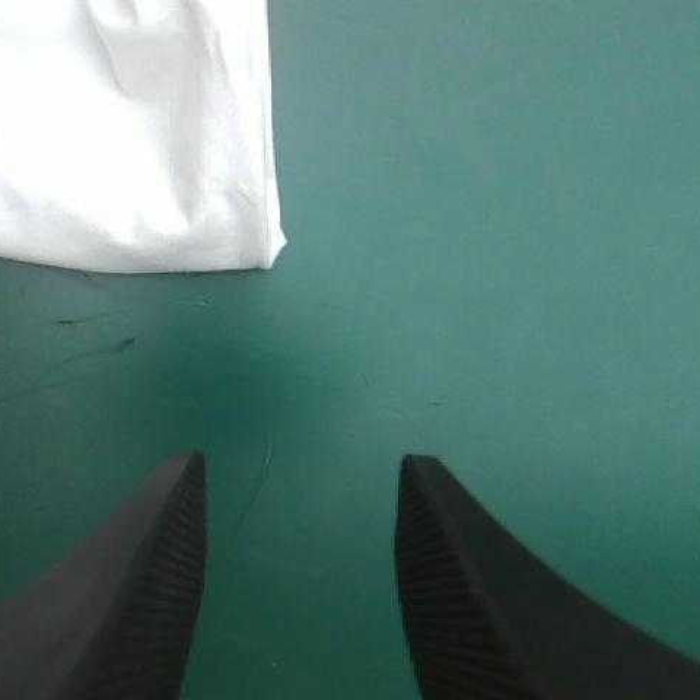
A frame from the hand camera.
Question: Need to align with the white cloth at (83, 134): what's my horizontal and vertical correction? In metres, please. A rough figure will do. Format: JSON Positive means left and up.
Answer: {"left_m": 0.06, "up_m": 0.05}

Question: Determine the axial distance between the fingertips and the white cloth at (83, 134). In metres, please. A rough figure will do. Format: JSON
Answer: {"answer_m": 0.12}

